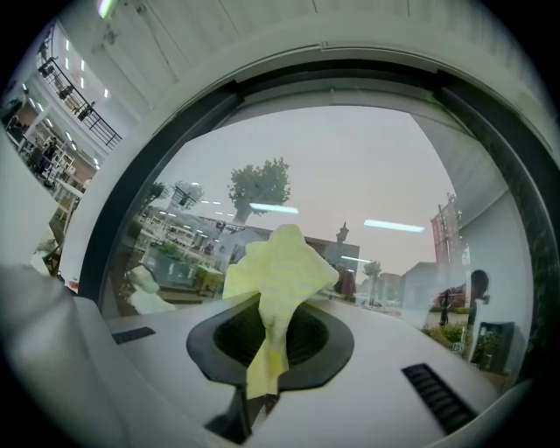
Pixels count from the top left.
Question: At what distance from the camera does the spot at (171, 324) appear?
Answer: 50 millimetres

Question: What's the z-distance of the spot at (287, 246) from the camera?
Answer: 84 millimetres

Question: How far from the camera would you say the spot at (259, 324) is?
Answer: 74 millimetres

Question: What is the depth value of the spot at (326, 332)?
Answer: 56 millimetres

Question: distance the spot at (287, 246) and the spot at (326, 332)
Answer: 56 millimetres

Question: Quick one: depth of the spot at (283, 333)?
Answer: 69 millimetres

